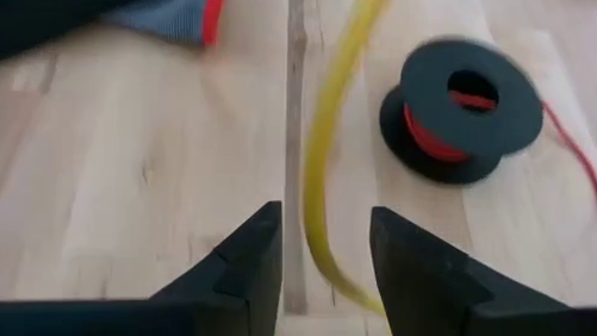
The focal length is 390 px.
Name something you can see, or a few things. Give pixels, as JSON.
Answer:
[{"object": "yellow cord", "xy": [333, 93]}]

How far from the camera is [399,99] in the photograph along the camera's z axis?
20.7 cm

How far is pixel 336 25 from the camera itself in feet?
0.746

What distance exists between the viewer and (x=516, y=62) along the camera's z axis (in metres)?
0.236

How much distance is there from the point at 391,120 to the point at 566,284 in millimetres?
108

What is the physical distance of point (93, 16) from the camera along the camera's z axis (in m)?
0.193

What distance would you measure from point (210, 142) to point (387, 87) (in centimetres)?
10.1

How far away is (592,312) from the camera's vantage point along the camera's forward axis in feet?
0.128

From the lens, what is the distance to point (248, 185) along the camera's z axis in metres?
0.175

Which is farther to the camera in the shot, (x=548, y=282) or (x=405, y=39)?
(x=405, y=39)

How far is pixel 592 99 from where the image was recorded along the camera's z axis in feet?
0.758

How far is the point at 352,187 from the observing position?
18.2 centimetres

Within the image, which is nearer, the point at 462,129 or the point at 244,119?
the point at 462,129

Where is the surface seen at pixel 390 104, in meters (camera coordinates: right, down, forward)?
(0.049, -0.034, 0.205)

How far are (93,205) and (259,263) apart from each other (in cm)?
12.0

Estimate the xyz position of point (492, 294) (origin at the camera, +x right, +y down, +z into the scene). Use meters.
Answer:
(0.031, 0.020, 0.062)

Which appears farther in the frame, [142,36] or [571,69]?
[571,69]

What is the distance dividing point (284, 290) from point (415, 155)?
0.091m
